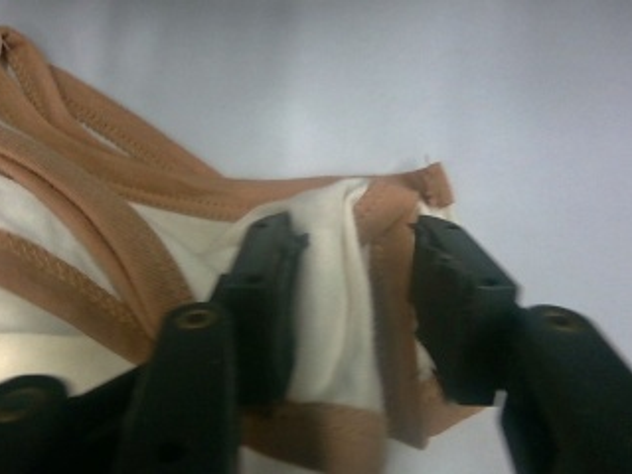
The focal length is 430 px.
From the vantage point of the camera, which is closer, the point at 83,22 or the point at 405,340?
the point at 405,340

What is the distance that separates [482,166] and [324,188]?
52mm

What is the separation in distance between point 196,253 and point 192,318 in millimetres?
50

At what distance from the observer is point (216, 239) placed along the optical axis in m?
0.124

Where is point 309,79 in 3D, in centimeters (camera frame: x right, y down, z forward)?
(-0.2, -5.1, 13.7)

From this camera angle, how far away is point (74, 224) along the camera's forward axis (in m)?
0.117

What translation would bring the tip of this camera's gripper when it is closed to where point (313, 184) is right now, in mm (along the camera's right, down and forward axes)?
(-10, -21, 6)

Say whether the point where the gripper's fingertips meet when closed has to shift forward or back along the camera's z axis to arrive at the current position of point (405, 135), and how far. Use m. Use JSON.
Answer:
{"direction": "forward", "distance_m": 0.021}

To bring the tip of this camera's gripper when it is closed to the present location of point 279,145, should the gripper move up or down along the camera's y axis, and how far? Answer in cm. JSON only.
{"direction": "up", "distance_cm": 3.4}

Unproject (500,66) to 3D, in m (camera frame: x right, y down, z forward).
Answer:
(0.059, -0.054, 0.136)

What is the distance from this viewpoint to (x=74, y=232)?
0.386 feet

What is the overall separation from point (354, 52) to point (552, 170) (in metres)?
0.072

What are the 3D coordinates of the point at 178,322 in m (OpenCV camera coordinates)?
(-0.024, 0.015, 0.073)

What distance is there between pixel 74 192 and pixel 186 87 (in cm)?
4.9

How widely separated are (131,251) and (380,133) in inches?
3.19

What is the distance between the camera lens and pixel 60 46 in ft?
0.445

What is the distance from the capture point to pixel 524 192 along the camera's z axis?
0.129 metres

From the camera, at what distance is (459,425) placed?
0.331 ft

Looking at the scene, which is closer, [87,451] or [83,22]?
[87,451]

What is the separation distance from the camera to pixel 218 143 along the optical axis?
0.406 ft

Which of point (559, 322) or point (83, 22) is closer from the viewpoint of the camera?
point (559, 322)

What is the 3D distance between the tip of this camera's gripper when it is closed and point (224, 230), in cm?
3.9

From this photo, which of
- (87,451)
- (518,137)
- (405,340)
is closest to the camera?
(87,451)

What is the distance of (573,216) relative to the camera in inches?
5.01

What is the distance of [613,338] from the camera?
0.122 meters

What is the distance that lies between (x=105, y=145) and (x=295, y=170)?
60mm

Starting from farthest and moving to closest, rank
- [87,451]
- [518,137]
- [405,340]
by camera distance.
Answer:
[518,137] → [405,340] → [87,451]
